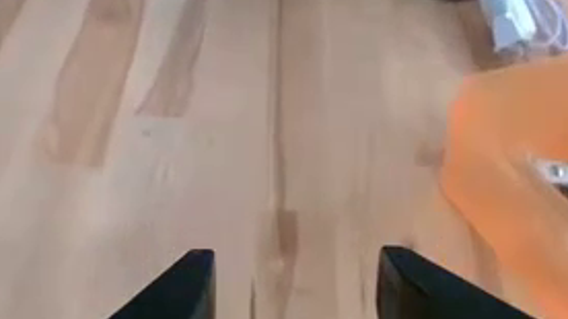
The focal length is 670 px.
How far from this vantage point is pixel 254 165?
0.39 metres

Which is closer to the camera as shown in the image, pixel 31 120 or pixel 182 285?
pixel 182 285

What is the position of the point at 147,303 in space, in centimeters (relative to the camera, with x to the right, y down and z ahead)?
(-1.7, 1.8, 8.3)

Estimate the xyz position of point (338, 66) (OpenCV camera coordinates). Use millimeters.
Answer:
(37, -64, 472)

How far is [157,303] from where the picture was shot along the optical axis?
0.08 m

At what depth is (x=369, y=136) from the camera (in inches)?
16.72

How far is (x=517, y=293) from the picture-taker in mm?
353

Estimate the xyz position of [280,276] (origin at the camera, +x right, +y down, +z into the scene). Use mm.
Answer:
(-2, 59, 340)

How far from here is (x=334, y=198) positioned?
0.38 meters

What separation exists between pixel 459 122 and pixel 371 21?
0.564 ft

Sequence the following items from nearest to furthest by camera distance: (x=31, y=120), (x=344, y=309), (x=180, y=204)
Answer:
(x=344, y=309), (x=180, y=204), (x=31, y=120)

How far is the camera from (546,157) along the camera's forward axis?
1.400 ft

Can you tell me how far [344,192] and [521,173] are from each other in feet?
0.32

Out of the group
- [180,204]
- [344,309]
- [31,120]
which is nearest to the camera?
[344,309]

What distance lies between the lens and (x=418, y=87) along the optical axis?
18.47 inches

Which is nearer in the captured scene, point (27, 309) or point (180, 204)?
point (27, 309)

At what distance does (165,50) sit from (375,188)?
0.17 meters

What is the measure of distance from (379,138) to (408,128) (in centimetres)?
2.4

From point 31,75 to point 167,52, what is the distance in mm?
91

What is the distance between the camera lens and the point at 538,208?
329mm

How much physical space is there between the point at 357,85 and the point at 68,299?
0.24 meters

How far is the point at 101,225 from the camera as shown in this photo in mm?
345

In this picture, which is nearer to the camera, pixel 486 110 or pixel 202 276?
pixel 202 276
